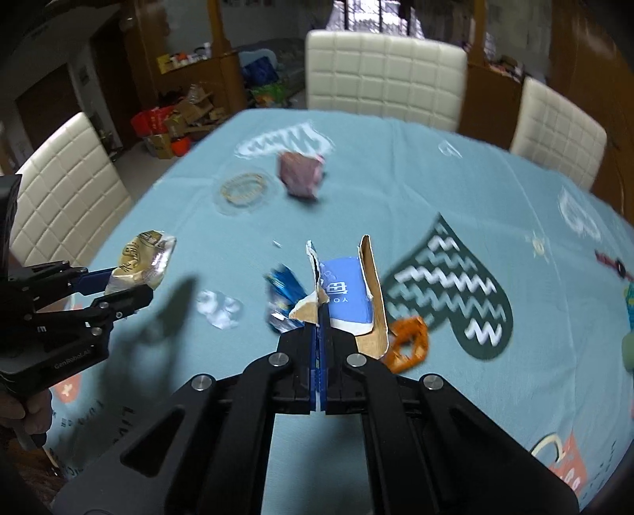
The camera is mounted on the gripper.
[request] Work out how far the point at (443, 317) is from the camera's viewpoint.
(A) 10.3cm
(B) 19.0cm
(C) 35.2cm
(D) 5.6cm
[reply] B
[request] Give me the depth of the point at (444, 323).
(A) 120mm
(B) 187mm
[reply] B
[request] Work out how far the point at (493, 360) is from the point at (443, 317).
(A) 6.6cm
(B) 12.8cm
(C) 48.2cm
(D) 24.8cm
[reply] A
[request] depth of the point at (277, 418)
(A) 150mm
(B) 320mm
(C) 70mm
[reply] A
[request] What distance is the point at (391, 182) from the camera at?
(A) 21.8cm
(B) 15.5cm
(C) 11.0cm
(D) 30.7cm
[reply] D
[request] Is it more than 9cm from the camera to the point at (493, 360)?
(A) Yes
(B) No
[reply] A
